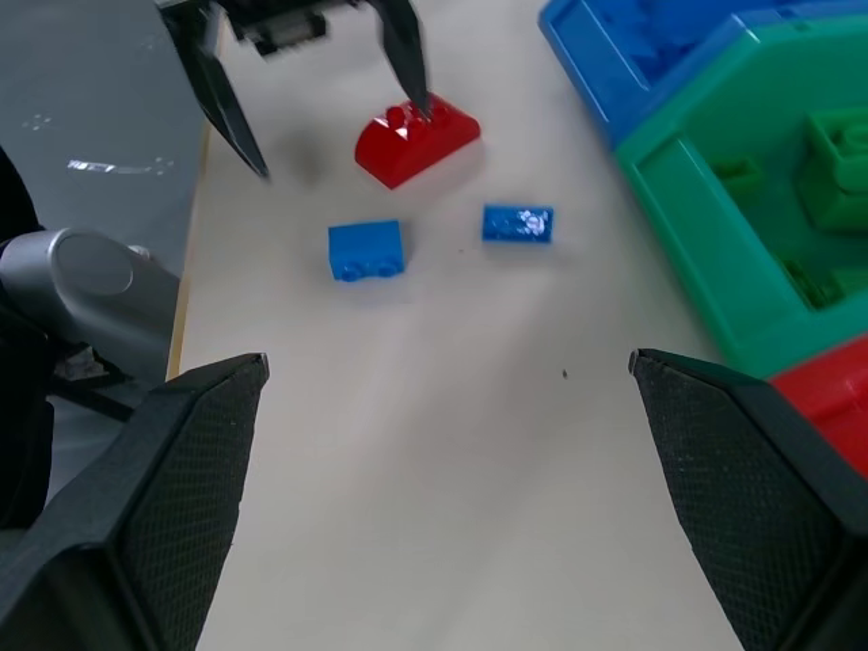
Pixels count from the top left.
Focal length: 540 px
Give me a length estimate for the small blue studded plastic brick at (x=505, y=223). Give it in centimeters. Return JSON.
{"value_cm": 3.0}
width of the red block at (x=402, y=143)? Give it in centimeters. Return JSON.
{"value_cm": 3.4}
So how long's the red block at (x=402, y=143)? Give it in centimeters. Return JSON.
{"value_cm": 5.8}
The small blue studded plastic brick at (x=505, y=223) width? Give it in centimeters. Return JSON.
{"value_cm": 1.5}
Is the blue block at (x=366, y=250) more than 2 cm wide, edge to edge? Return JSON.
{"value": true}
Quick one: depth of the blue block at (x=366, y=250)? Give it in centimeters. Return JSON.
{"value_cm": 22.7}
